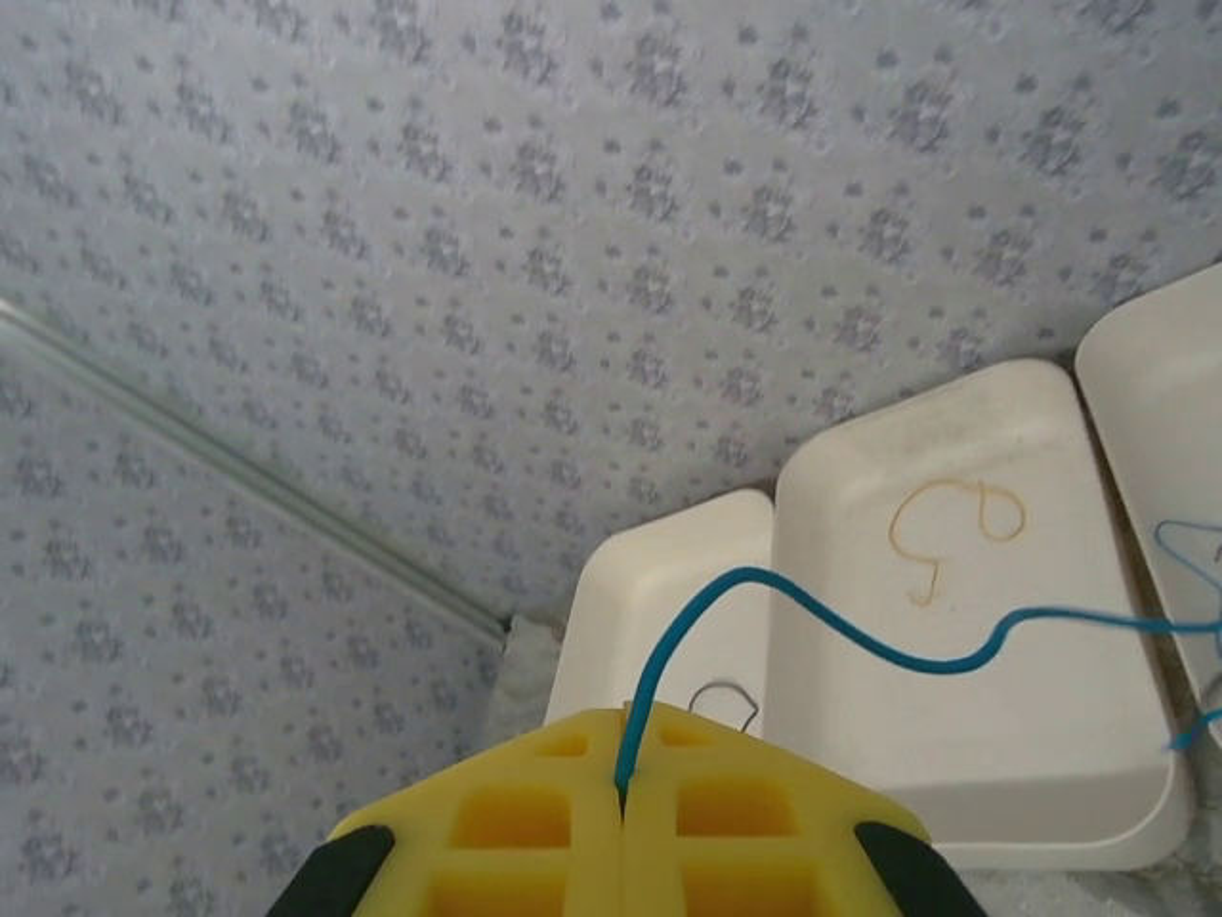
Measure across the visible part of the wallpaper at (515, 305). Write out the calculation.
Real size ≈ 99.4 cm
Edges: (23, 305), (1112, 305)
Size in the image = 1112 − 23 = 1089 px
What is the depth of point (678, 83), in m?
0.49
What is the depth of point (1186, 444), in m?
0.53
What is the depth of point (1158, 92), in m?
0.45
